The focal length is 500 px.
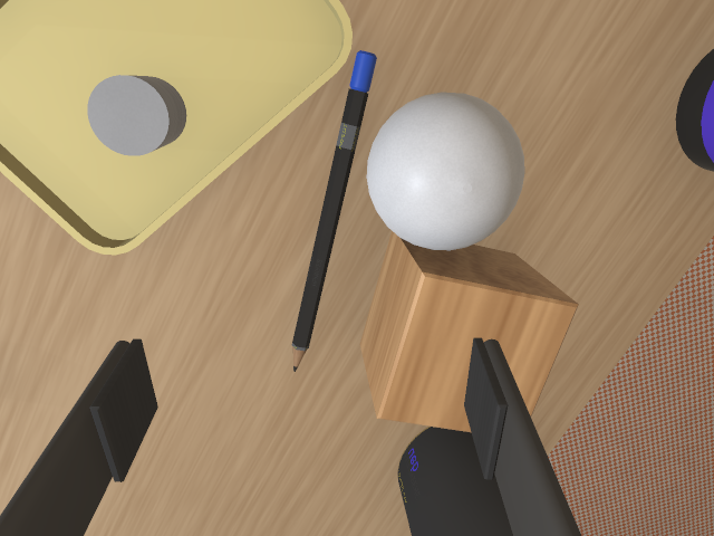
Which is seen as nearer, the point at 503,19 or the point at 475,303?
the point at 475,303

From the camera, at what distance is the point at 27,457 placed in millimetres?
241

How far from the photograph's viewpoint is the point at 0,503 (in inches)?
9.77

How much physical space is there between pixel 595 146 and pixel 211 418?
0.216 m

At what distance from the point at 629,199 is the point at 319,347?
0.516 feet

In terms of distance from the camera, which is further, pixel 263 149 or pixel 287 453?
pixel 287 453

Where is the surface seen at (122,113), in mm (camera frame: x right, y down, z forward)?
(-77, -51, 165)

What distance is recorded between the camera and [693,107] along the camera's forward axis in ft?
0.678

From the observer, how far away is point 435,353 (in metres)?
0.177

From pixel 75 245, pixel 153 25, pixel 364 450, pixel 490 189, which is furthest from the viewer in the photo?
pixel 364 450

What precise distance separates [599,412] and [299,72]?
1190 mm

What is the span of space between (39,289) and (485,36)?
0.693 ft

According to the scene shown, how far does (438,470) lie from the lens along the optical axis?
0.227 metres

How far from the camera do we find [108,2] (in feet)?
0.584

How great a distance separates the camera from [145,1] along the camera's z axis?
17.9 centimetres

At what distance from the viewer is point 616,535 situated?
1294 millimetres

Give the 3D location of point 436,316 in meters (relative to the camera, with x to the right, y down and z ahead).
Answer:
(0.027, 0.017, 0.172)

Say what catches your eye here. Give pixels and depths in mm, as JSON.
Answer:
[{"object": "cylinder", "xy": [136, 114], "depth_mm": 166}, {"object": "block", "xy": [444, 322], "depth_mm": 173}, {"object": "pencil", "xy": [334, 200], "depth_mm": 206}, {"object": "tray", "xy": [171, 44], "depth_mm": 185}, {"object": "ball", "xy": [445, 171], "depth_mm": 158}]
